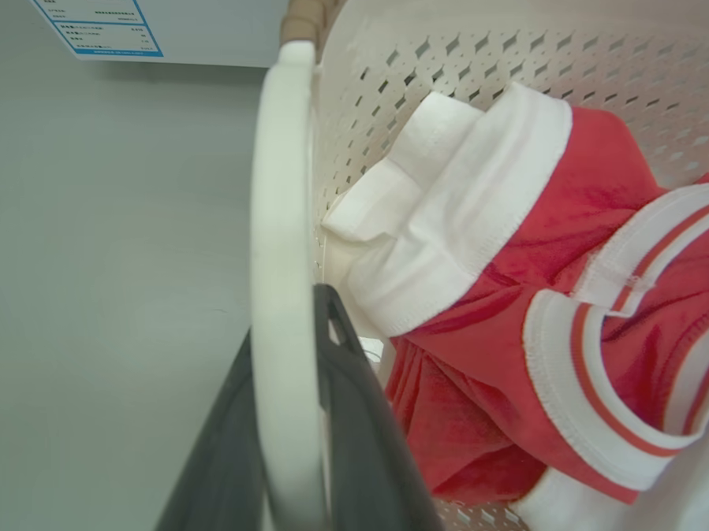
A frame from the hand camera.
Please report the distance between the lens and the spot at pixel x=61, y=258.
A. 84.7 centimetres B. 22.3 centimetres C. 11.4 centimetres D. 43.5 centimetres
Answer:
B
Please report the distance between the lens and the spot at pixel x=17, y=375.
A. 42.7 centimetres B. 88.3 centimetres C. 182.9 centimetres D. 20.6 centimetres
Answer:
D
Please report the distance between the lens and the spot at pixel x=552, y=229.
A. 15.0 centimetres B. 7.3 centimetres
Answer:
A
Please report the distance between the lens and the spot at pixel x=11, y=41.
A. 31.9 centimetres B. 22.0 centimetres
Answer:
B
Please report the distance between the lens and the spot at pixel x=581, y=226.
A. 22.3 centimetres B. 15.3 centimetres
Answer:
B
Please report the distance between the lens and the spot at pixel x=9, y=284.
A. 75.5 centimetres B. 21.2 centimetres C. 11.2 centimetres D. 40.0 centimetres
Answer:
B
